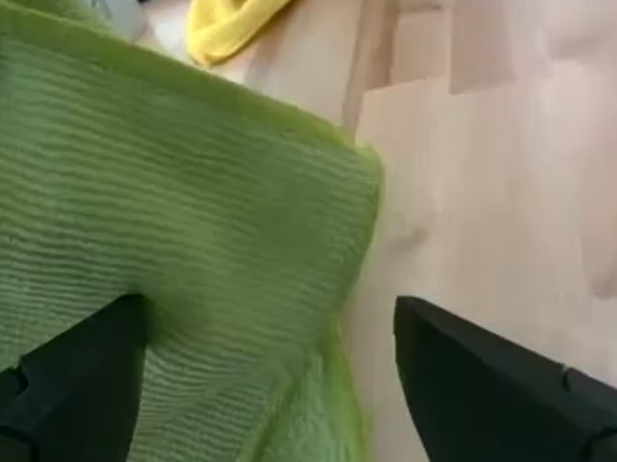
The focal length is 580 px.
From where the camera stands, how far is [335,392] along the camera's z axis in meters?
0.18

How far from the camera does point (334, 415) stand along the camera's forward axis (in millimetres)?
174

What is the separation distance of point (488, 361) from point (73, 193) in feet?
0.23

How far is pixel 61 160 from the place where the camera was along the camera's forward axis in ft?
0.31

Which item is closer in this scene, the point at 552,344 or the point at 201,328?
the point at 201,328

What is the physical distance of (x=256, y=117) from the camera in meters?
0.11

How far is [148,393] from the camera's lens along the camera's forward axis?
11.5 centimetres

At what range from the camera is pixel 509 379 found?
7.6 centimetres

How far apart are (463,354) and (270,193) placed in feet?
0.16

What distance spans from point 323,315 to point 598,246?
0.371 feet

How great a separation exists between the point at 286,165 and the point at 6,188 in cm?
5.3

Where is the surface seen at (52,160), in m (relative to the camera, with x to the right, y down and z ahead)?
(-0.045, -0.012, 0.094)

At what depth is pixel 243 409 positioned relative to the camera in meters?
0.13

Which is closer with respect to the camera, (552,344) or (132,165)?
(132,165)

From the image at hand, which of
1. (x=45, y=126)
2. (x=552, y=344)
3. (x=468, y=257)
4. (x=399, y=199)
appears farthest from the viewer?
(x=399, y=199)

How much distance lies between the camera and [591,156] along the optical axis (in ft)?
0.74

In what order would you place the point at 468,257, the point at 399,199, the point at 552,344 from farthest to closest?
the point at 399,199, the point at 468,257, the point at 552,344

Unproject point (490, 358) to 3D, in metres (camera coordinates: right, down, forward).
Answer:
(0.024, 0.017, 0.083)

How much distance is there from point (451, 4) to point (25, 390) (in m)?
0.34

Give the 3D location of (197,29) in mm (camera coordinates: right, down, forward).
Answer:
(-85, -155, 428)

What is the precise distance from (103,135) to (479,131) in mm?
195

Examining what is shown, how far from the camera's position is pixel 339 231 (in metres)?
0.12
